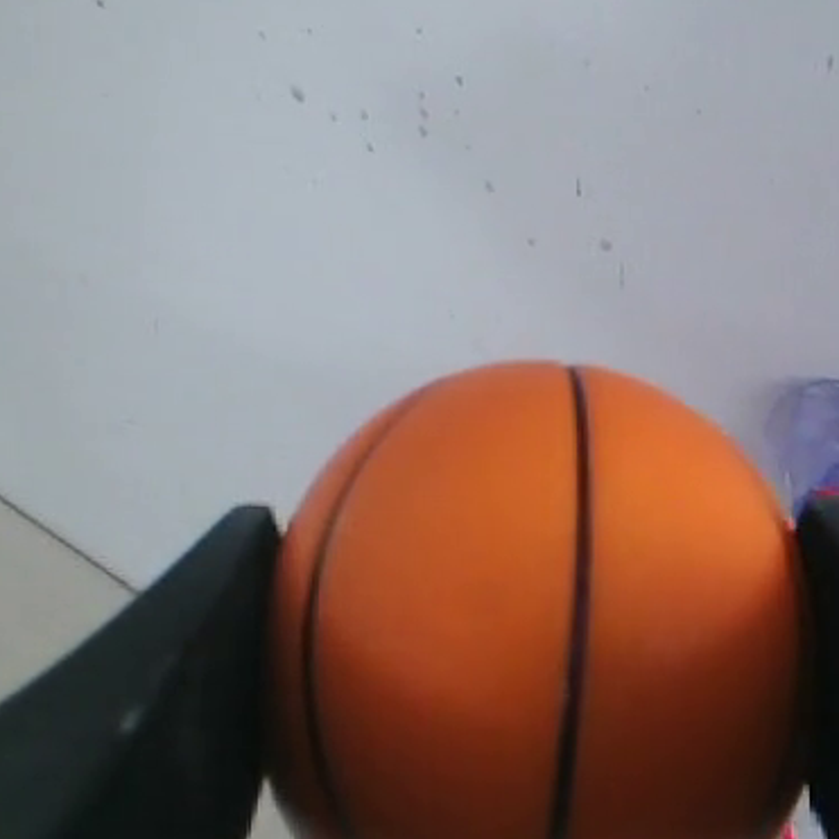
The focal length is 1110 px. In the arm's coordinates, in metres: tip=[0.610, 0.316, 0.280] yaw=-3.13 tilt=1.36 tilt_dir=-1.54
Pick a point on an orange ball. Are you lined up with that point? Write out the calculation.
Orange ball: pixel (537, 632)
Where the gripper would land if lowered vertically: (552, 600)
Offset right in the picture ≈ -0.001 m
Offset up in the picture ≈ -0.022 m
Picture right, in the arm's axes = (cos(yaw), sin(yaw)) = (cos(-3.13), sin(-3.13)) = (-1.000, -0.012)
Picture up, in the arm's axes = (-sin(yaw), cos(yaw)) = (0.012, -1.000)
Move = offset right × picture right + offset up × picture up = -0.001 × (-1.000, -0.012) + (-0.022) × (0.012, -1.000) = (0.001, 0.022) m
Target = tip + move = (0.610, 0.316) + (0.001, 0.022) = (0.611, 0.338) m
Length of the move = √(0.001² + 0.022²) = 0.022 m
Lined up (within 0.02 m)? 0.022 ≥ 0.02, so no
